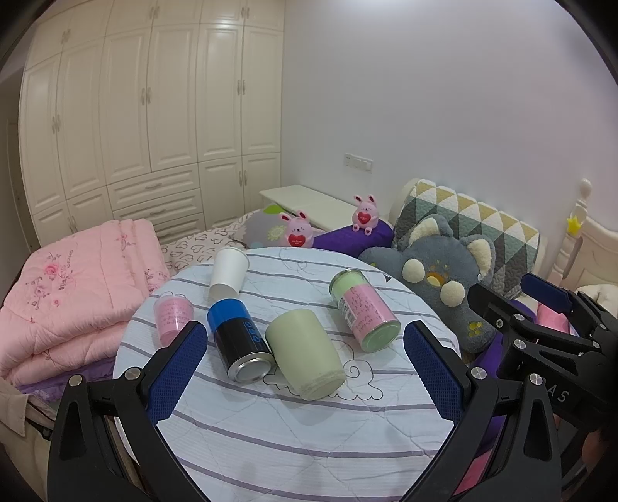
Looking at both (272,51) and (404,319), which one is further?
(272,51)

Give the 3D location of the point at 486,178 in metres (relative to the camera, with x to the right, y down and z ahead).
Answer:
(0.839, -0.346, 0.815)

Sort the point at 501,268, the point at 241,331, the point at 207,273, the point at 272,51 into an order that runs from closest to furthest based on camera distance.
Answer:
the point at 241,331 < the point at 207,273 < the point at 501,268 < the point at 272,51

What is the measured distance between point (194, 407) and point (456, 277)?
842 mm

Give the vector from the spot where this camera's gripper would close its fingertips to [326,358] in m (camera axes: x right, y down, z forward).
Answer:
(0.026, 0.084, 0.123)

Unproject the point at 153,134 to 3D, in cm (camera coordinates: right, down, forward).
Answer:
(-113.7, -90.8, 137.6)

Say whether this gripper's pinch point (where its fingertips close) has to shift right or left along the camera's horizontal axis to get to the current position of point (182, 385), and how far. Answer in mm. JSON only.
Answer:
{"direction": "left", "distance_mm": 51}

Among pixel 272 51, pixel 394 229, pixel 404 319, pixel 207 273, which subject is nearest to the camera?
pixel 404 319

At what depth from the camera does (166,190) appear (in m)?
1.638

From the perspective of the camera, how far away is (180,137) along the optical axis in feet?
4.994

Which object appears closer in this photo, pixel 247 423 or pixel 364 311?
pixel 247 423

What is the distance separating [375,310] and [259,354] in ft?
0.550

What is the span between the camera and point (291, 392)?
268mm

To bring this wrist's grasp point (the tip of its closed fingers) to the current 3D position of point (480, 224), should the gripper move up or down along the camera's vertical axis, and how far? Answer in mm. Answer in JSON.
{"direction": "up", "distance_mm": 154}

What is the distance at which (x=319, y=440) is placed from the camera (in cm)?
21.1

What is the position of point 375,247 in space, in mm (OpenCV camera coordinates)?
(293, -27, 941)

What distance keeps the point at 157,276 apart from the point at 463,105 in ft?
5.160

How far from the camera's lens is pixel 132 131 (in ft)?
4.125

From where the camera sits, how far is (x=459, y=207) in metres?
0.852

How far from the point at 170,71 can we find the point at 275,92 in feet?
3.186

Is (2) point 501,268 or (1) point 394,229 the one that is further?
(1) point 394,229

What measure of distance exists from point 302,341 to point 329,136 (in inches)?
63.29

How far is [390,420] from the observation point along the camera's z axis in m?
0.227

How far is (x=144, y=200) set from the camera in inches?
61.04

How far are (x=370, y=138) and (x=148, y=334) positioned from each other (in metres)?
1.451

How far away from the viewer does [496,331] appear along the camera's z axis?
20.93 inches

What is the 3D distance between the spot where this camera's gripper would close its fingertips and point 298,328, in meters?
0.162
